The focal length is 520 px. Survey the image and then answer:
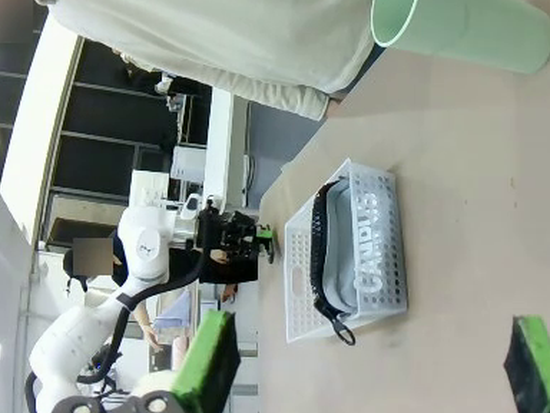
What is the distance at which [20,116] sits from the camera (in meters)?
4.632

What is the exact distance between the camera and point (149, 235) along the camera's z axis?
3.651ft

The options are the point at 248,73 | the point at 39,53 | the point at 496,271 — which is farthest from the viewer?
the point at 39,53

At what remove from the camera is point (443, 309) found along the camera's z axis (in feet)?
1.717

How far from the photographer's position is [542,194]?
39.8 centimetres

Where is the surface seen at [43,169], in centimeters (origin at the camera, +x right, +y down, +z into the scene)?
(-226.0, -32.2, 475.6)

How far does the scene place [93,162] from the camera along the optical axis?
16.562 feet

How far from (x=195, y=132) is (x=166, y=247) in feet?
13.004

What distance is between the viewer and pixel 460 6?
33.8cm

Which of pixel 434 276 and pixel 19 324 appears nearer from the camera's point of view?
pixel 434 276

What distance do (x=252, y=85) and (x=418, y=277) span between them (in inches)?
19.62

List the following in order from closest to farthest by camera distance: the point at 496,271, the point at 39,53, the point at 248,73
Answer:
the point at 496,271 → the point at 248,73 → the point at 39,53

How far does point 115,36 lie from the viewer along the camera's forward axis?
32.44 inches

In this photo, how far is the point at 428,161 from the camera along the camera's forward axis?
57.8 centimetres

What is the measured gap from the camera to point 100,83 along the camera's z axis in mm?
4967

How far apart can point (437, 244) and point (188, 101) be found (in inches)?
181.92

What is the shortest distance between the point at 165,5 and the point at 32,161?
453.4 cm

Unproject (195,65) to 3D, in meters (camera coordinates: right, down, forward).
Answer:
(-0.142, -0.243, 0.882)

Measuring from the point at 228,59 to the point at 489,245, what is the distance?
534mm

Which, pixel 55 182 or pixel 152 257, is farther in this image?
pixel 55 182

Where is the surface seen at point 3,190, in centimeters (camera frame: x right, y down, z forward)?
(-266.9, -12.1, 466.5)

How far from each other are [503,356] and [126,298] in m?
0.865

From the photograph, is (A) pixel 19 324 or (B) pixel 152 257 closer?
(B) pixel 152 257
